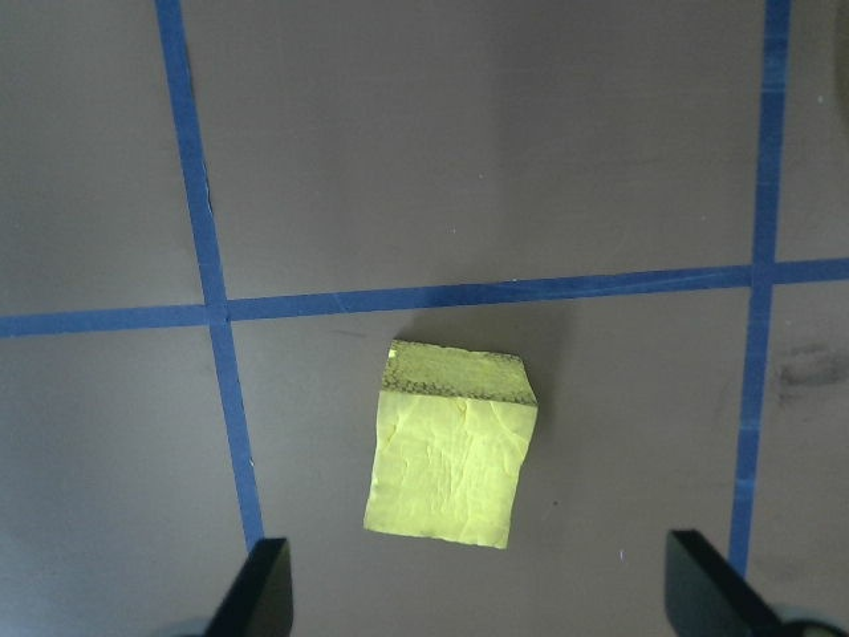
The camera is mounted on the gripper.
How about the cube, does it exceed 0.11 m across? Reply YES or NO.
NO.
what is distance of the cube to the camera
It's about 0.231 m away.
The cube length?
I'd put the cube at 0.082 m.
